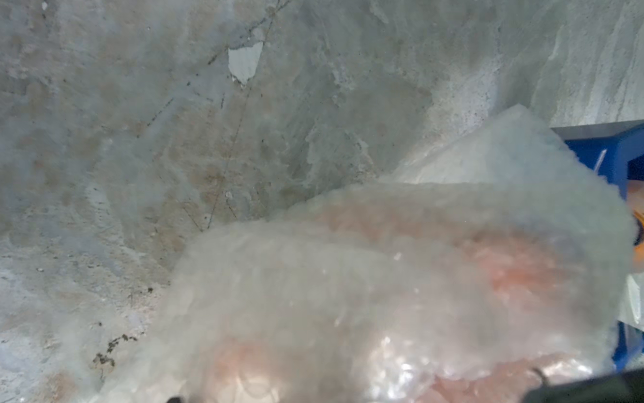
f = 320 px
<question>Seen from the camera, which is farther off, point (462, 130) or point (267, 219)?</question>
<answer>Point (462, 130)</answer>
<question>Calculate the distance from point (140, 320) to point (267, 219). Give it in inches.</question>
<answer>Roughly 3.0 inches</answer>
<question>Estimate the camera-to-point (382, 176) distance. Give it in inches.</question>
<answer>Roughly 8.1 inches</answer>
